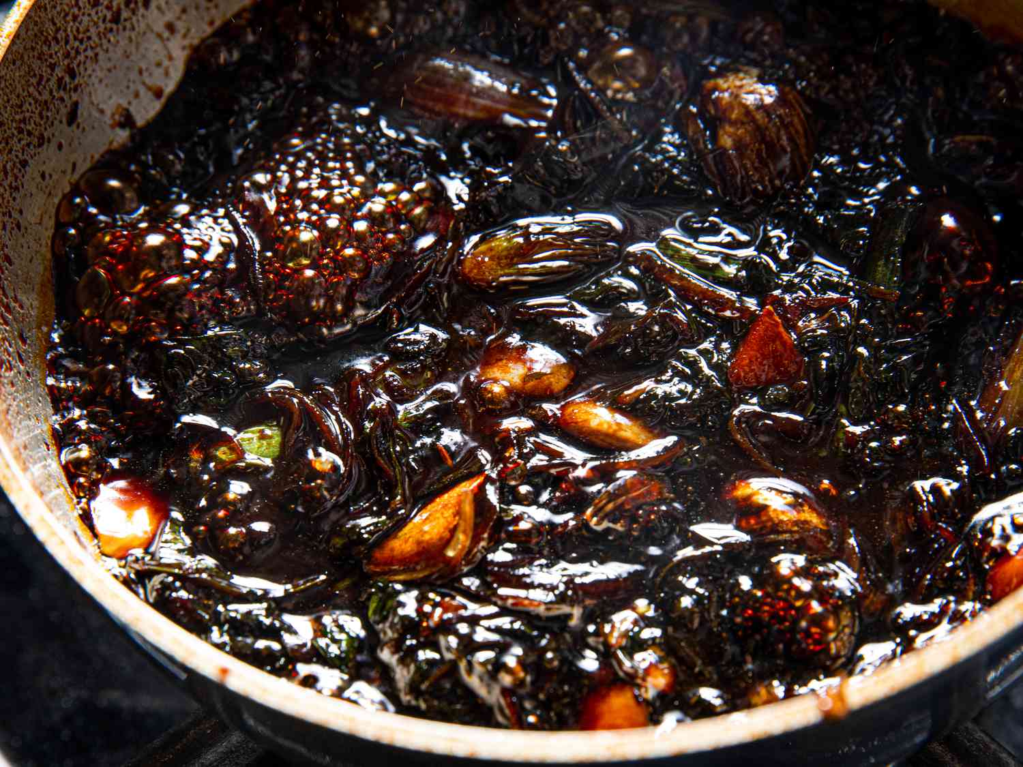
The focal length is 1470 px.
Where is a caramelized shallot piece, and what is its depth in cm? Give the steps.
Location: (472, 91)
Endpoints: (391, 77), (556, 103)
Apparent size = sqrt((556 - 391)**2 + (103 - 77)**2) = 167 px
Physical size ~ 4.2 cm
Depth = focal length * physical size / apparent size = 1470 * 4.2 / 167 = 37.0 cm
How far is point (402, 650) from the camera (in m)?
0.292
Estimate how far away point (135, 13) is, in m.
0.358
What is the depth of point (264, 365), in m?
0.333
